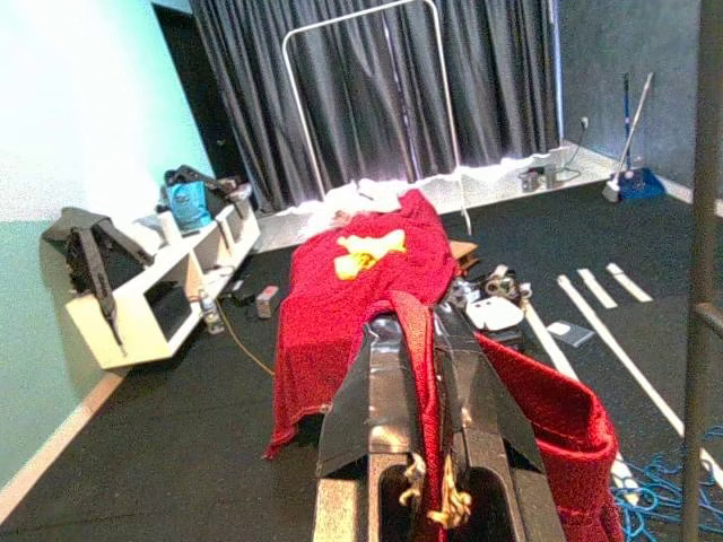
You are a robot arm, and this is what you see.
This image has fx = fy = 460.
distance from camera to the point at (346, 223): 1.62 metres
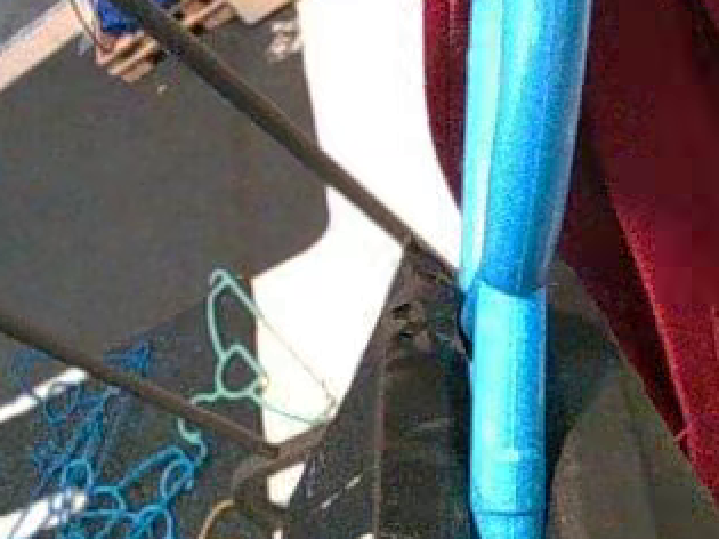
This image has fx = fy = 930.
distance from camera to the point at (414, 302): 0.08 metres
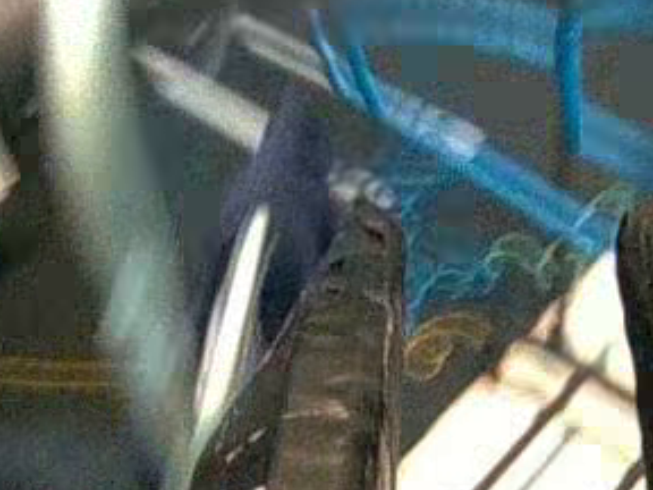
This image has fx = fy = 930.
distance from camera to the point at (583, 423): 1.06 metres
